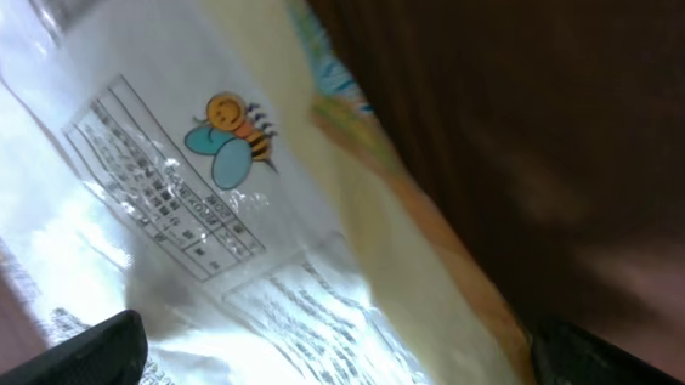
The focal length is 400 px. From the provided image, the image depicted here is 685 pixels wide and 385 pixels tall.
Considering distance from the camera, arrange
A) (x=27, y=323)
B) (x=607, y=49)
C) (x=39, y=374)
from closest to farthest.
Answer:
(x=39, y=374)
(x=607, y=49)
(x=27, y=323)

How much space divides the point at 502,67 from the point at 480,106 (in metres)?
0.012

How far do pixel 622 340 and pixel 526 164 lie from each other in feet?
0.215

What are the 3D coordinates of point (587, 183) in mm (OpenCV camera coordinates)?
(73, -3, 117)

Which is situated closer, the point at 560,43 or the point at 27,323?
the point at 560,43

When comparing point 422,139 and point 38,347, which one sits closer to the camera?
point 422,139

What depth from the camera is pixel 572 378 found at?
0.263 feet

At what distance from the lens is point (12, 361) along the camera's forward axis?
0.149 m

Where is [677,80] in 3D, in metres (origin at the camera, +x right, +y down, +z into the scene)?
(0.093, -0.031, 0.109)

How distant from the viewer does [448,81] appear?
11.5 centimetres

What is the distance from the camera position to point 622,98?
111 mm

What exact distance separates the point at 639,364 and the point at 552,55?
0.081m

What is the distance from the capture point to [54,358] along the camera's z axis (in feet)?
0.223

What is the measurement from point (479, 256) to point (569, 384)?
0.047m

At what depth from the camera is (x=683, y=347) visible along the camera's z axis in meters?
0.124

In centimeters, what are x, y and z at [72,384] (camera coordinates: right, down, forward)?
(-4.9, 3.5, 7.0)

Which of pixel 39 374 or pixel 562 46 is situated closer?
pixel 39 374

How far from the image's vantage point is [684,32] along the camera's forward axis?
107 millimetres

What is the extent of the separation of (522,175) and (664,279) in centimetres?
5.5

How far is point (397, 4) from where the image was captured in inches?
4.41

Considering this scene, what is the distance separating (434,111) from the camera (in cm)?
11.7

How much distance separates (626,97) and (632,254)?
47mm

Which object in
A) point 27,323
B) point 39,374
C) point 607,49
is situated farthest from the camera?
point 27,323
